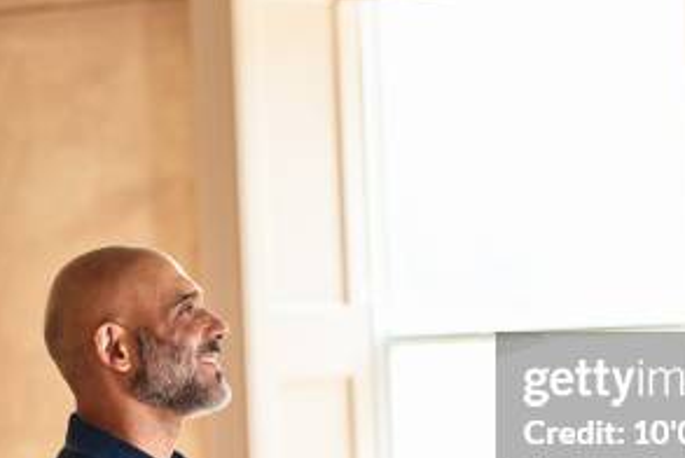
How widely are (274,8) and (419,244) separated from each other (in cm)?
78

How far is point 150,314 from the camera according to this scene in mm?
2458

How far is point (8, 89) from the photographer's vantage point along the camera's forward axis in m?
5.23

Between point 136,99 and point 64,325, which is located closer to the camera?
point 64,325

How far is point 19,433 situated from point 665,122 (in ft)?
6.58

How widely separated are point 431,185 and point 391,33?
0.45m

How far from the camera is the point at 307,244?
504 centimetres

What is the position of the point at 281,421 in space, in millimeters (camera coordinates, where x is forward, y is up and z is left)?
(4956, -527, 166)

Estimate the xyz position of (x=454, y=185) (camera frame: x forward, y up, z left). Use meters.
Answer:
(5.09, 0.12, -0.32)

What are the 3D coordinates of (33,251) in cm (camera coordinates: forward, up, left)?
(518, -6, 88)

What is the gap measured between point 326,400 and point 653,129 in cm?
117

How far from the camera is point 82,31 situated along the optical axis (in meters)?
5.15

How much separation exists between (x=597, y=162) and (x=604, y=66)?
267 millimetres

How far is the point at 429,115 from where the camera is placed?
513 centimetres

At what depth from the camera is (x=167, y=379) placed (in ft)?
8.02

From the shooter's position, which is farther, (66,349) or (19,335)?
(19,335)

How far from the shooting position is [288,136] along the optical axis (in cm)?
505

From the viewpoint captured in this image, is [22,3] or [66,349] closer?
[66,349]

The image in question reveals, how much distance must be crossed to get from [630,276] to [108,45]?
1.60 meters

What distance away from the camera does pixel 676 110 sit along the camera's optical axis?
16.3 ft

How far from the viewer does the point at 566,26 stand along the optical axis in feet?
16.5
